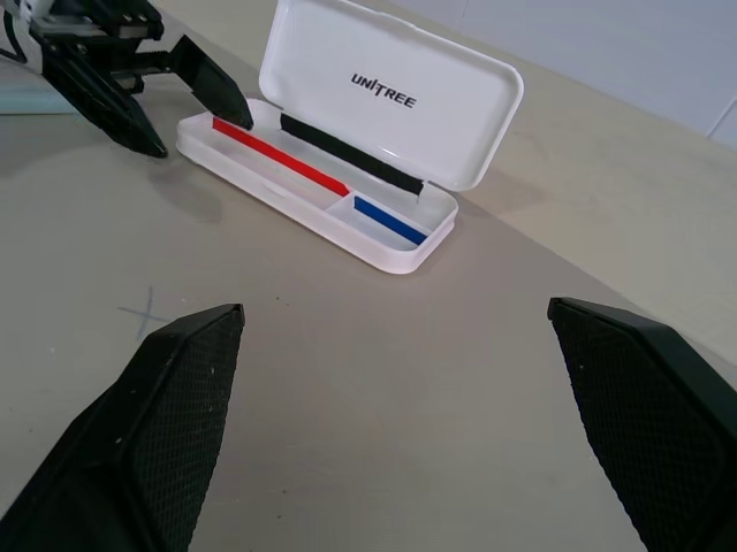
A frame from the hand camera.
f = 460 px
how about the surface at (206, 135), is it farther than 10cm from the camera
(yes/no)
yes
how about the surface at (613, 170), is it farther than 90cm from the camera
(yes/no)
no
how about the surface at (437, 37), is it farther than 20cm from the camera
(yes/no)
yes
how about the surface at (302, 190), is it farther than 40cm from the camera
(yes/no)
no
how about the surface at (675, 374), is it farther than 10cm from the camera
(yes/no)
no
